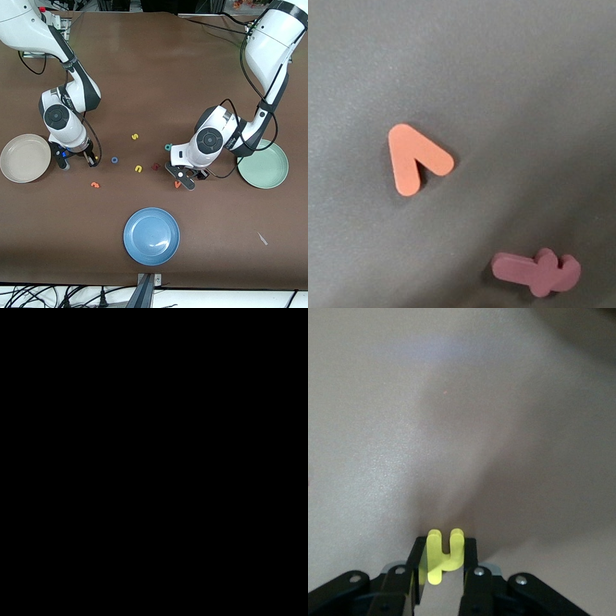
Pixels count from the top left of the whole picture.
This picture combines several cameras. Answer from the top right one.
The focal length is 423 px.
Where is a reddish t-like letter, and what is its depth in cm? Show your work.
Location: (539, 272)
Endpoints: (495, 277), (582, 269)
Apparent span = sqrt((582 - 495)^2 + (277 - 269)^2) = 87 px
Real span ≈ 3.3 cm
Depth = focal length * real span / apparent span = 423 * 3.3 / 87 = 16.0 cm
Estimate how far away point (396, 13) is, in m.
0.153
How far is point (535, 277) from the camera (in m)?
0.160
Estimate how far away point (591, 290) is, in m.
0.170
